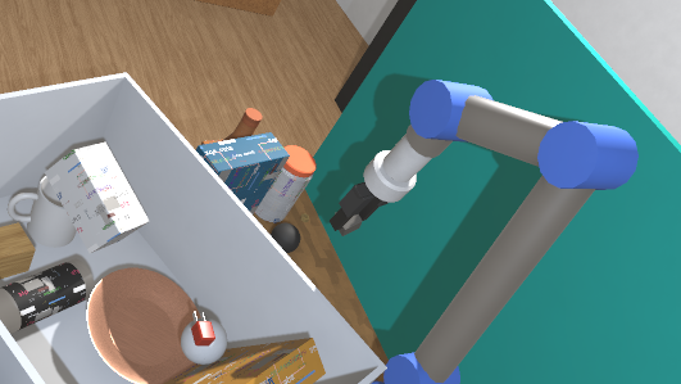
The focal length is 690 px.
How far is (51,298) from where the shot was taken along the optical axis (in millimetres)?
925

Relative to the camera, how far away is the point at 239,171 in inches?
41.94

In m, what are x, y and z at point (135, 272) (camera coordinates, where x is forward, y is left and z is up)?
(1.041, 0.315, -0.124)

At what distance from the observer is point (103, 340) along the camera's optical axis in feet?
3.100

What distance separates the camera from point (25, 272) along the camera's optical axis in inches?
39.08

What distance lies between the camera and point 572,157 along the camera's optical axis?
2.721ft

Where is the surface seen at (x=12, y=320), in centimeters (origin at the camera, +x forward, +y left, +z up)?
(87.9, 43.2, -16.9)

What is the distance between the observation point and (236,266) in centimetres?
103.4

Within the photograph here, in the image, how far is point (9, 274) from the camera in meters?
0.971

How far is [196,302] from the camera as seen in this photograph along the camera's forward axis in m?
1.114

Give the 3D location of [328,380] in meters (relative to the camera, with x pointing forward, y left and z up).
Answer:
(0.984, 0.017, -0.271)

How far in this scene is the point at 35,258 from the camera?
1.018m
